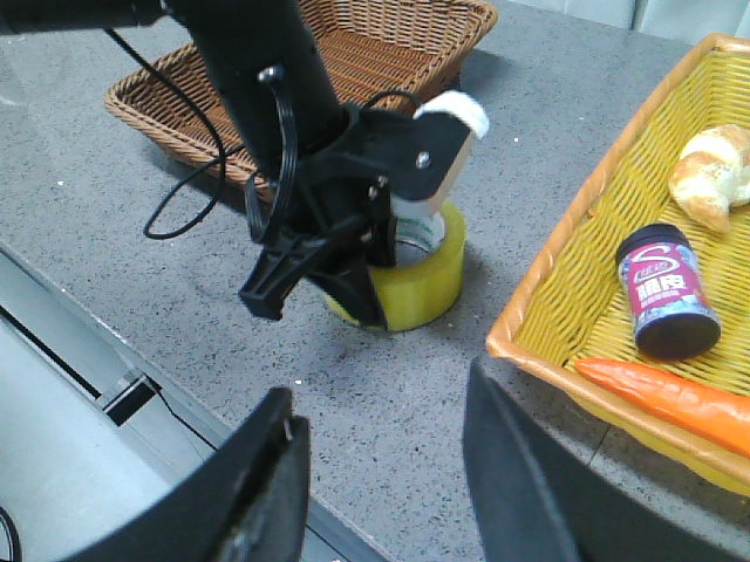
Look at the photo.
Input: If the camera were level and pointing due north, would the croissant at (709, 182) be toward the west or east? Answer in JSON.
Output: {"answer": "east"}
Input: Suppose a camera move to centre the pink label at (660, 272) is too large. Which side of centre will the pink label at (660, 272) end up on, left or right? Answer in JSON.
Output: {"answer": "left"}
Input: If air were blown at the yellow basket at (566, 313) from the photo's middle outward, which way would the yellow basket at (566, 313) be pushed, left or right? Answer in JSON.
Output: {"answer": "right"}
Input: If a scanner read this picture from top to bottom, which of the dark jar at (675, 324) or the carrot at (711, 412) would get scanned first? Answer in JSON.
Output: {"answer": "the dark jar"}
